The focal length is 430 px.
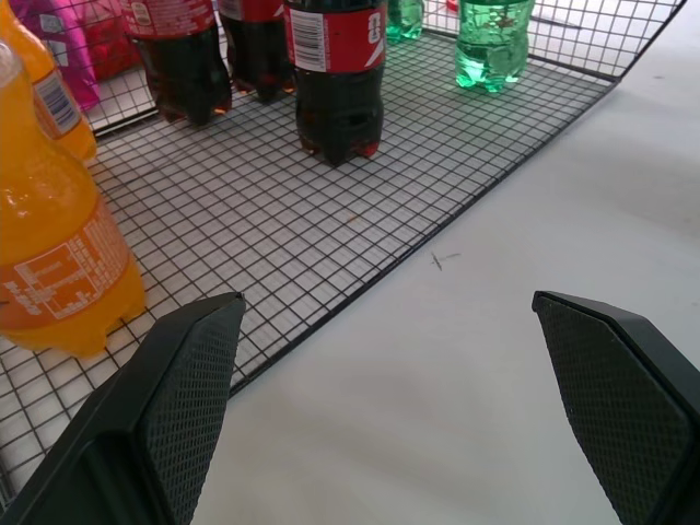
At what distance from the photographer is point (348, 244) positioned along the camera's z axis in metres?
0.245

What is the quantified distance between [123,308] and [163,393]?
6.15 inches

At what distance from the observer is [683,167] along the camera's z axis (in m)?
0.286

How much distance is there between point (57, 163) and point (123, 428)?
5.44 inches

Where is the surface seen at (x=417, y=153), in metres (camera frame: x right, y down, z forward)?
(0.050, -0.080, 0.308)

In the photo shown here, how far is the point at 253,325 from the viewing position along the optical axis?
20.8cm

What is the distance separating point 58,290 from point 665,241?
302 mm

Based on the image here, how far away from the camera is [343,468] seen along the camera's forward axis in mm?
160

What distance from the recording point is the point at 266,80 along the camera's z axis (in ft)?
1.134

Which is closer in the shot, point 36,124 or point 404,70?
point 36,124

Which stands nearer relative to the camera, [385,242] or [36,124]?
[36,124]

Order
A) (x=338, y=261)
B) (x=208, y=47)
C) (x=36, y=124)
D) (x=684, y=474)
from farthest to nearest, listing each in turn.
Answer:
1. (x=208, y=47)
2. (x=338, y=261)
3. (x=36, y=124)
4. (x=684, y=474)

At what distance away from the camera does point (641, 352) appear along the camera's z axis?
6.8 centimetres

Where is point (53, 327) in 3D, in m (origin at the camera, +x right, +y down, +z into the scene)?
(-0.121, 0.026, 0.177)

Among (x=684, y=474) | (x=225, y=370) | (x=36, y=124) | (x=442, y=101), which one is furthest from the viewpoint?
(x=442, y=101)

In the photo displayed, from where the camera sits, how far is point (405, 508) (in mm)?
149

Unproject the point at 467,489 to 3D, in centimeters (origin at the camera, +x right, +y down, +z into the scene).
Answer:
(4.3, 8.0, 15.2)

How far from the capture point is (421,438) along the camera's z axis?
0.166m

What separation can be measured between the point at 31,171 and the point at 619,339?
17.9 centimetres

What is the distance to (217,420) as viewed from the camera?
0.084 meters

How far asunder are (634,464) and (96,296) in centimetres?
19.2

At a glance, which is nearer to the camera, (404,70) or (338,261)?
(338,261)

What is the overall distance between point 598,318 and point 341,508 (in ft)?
0.374
